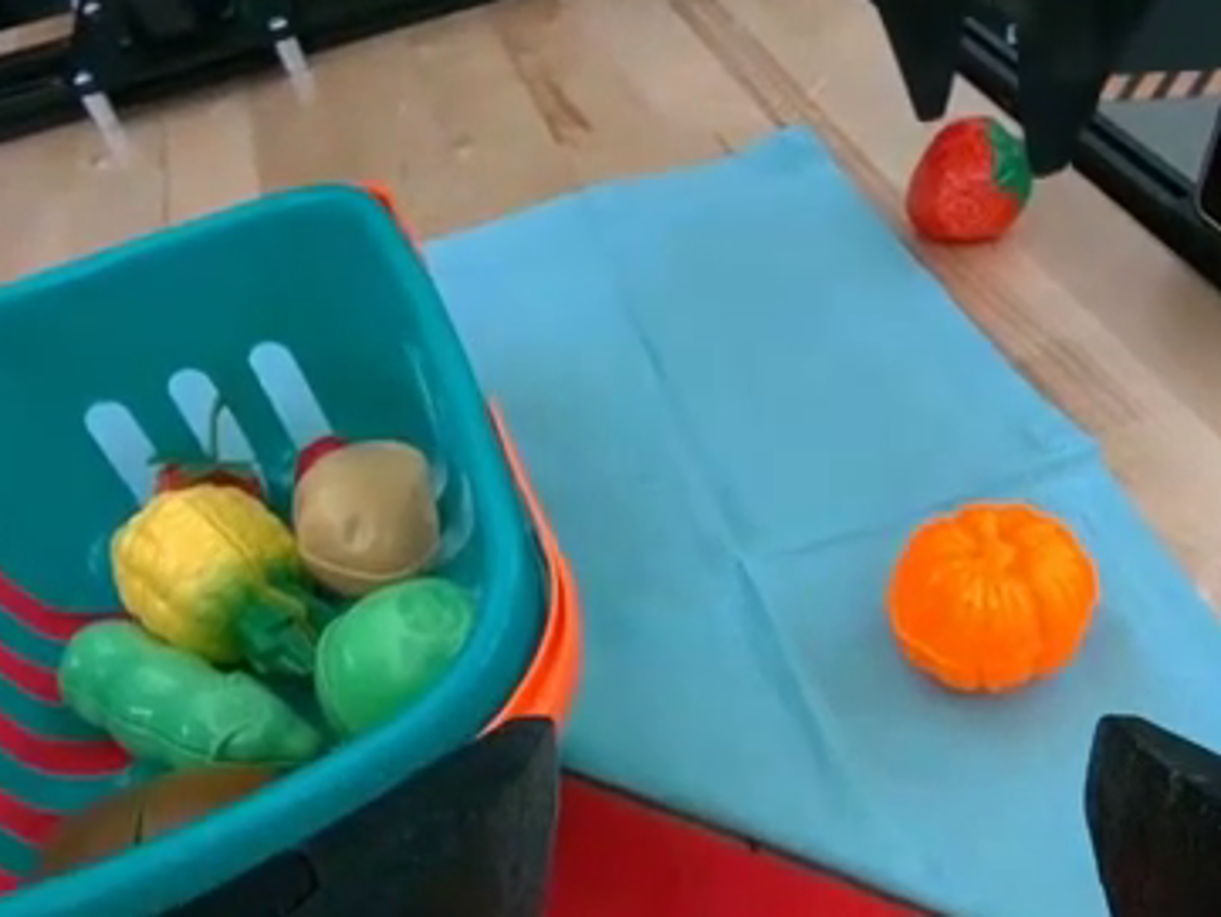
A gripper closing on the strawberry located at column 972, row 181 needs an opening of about 44 millimetres.
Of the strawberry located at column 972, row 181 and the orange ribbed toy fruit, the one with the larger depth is the strawberry.
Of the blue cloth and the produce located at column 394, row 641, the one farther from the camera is the blue cloth.
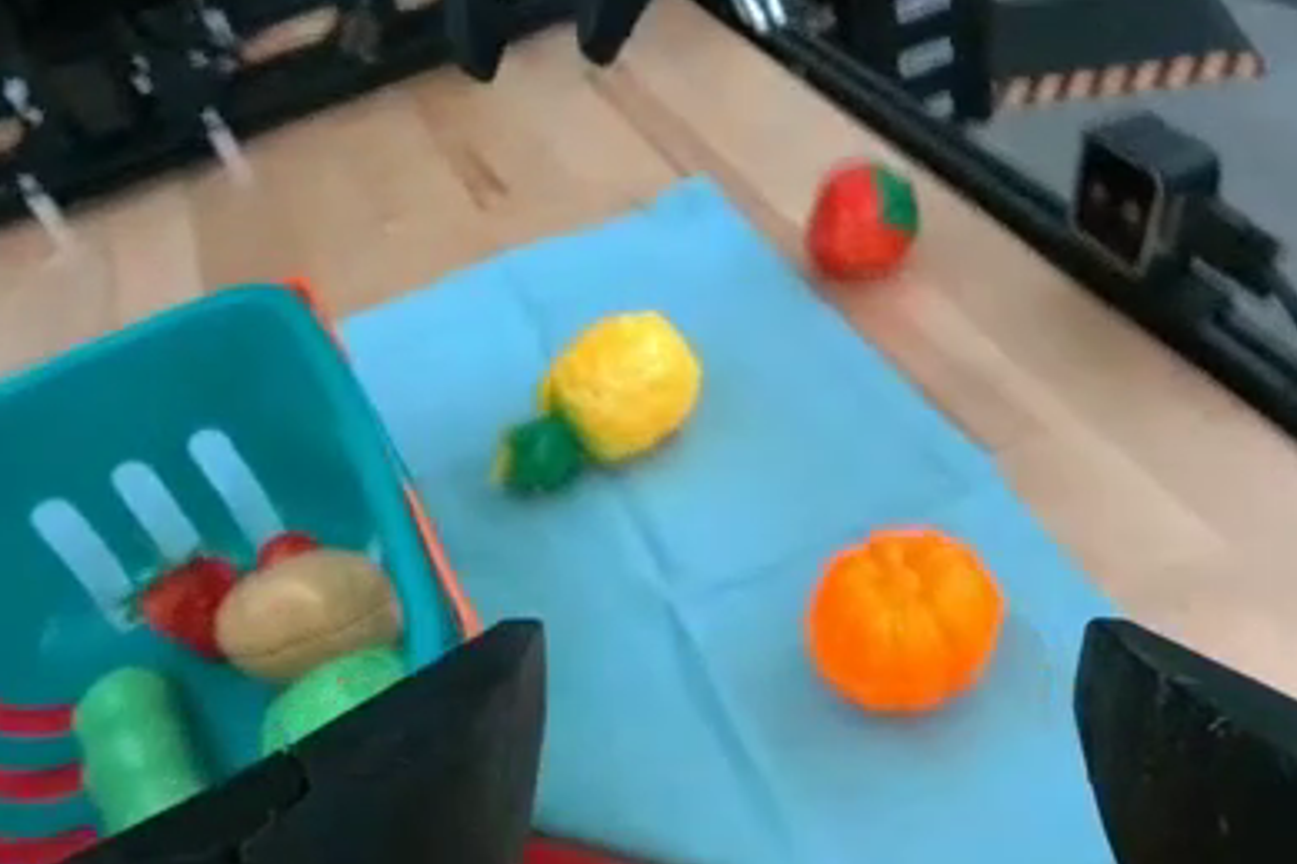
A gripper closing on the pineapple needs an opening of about 43 millimetres.
